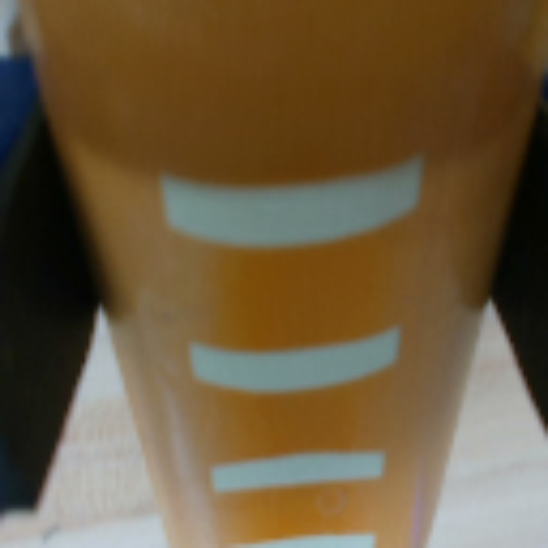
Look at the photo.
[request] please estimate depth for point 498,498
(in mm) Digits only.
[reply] 150
